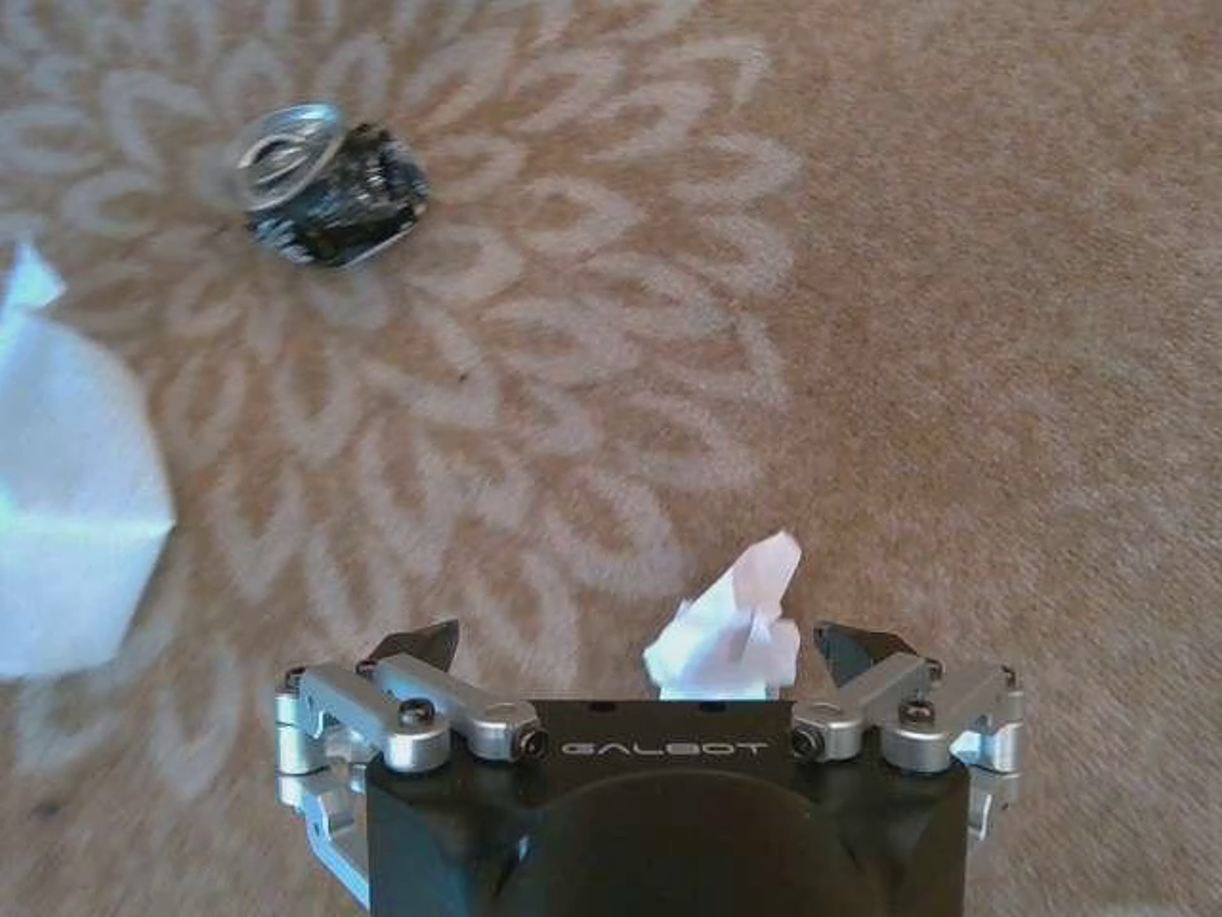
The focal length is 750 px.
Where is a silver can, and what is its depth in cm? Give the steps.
Position in the image: (329, 191)
Opposite edges: (243, 209), (411, 156)
Span in the image = sqrt((411 - 243)**2 + (209 - 156)**2) = 176 px
Physical span ~ 6.9 cm
Distance from the camera = focal length * physical span / span in the image = 750 * 6.9 / 176 = 29.4 cm
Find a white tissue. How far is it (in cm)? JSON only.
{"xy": [728, 648], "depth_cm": 24.7}
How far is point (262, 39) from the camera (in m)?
0.361
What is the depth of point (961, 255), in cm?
30.5
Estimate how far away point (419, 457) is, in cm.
29.7
